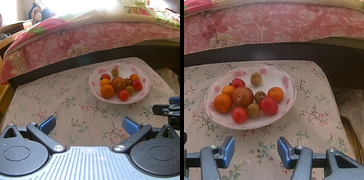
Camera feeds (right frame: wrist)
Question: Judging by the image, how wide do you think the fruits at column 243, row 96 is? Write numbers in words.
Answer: four centimetres

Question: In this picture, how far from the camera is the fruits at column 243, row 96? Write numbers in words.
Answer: twenty-seven centimetres

